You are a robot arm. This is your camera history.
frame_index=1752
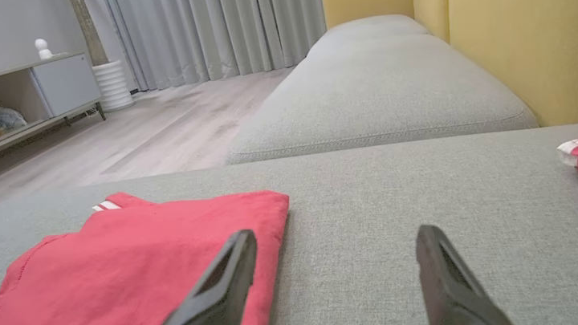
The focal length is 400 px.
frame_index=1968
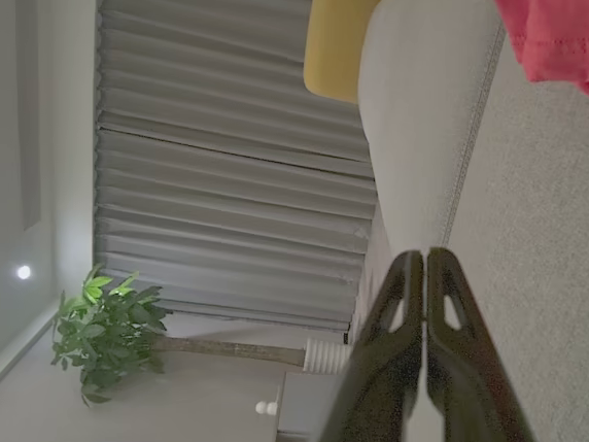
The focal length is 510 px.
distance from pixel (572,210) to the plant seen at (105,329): 356.6 centimeters
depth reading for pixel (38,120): 379.3 centimeters
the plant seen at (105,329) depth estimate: 347.4 centimeters
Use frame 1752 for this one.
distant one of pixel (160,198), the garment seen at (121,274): Pixel (160,198)
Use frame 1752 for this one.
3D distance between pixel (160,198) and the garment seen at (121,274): 19.4 centimeters
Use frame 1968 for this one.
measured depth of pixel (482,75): 53.4 centimeters
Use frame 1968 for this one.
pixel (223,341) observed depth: 387.5 centimeters
